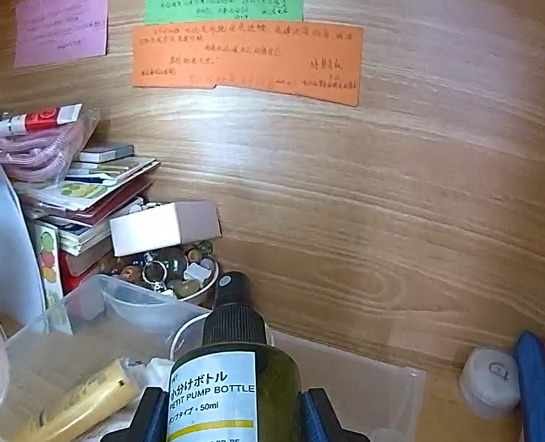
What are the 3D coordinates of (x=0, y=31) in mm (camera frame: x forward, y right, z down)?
(371, -322, -262)

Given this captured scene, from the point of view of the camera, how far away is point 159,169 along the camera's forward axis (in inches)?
14.93

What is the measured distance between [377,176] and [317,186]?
0.169 ft

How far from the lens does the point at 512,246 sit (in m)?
0.289

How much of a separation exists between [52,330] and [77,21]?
0.312m

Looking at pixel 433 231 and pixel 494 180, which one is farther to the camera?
pixel 433 231

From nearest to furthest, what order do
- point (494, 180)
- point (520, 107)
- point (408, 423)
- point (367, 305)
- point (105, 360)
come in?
1. point (408, 423)
2. point (520, 107)
3. point (494, 180)
4. point (105, 360)
5. point (367, 305)

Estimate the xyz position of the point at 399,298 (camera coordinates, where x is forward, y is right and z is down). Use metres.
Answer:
(0.341, 0.116, 0.066)

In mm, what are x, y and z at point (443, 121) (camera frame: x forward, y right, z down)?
(281, 132, -82)

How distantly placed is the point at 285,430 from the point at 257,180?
0.278 meters

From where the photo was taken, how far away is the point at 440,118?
282 mm

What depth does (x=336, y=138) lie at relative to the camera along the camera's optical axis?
1.037 feet

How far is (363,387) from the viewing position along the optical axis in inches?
9.28

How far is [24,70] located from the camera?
15.12 inches

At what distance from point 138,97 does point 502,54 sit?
31.9 cm

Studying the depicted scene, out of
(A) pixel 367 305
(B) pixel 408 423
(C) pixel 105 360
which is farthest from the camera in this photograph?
(A) pixel 367 305

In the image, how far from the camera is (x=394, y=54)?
0.904ft

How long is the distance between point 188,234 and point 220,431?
247 millimetres

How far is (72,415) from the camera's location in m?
0.194

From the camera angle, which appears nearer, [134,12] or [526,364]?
[526,364]

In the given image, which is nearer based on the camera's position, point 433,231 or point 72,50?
point 433,231

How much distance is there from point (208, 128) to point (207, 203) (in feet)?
0.227

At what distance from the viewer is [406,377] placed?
0.220 m
